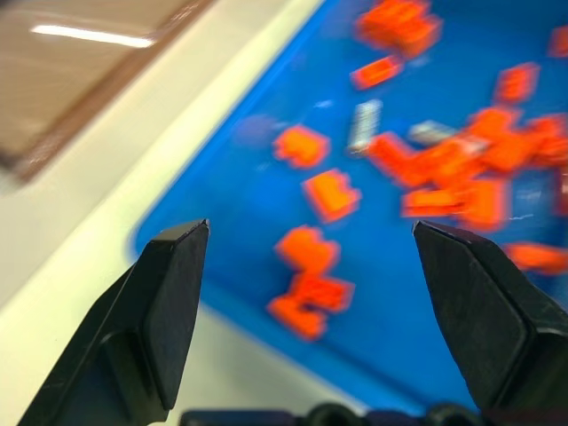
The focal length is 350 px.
farther of the surface at 351,69 and the surface at 239,189 = the surface at 351,69
the surface at 261,333 depth value = 158 mm
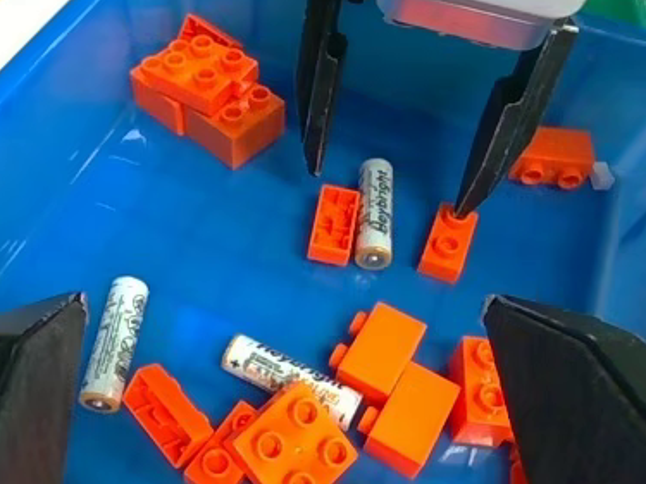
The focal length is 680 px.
the surface at 181,462 depth value = 199 mm
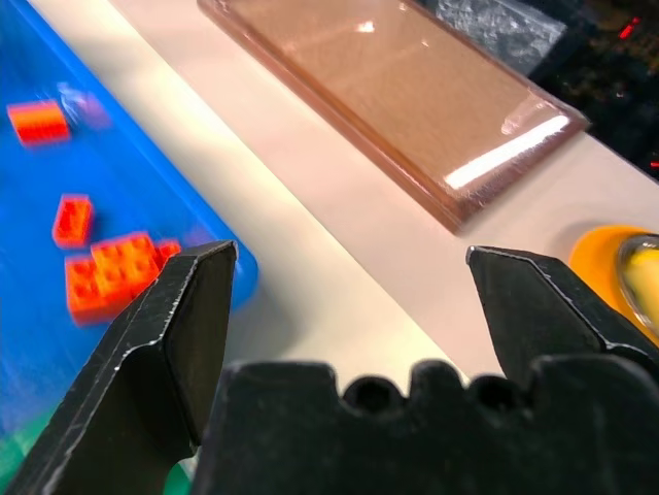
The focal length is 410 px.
the surface at 216,245 depth value = 89 mm
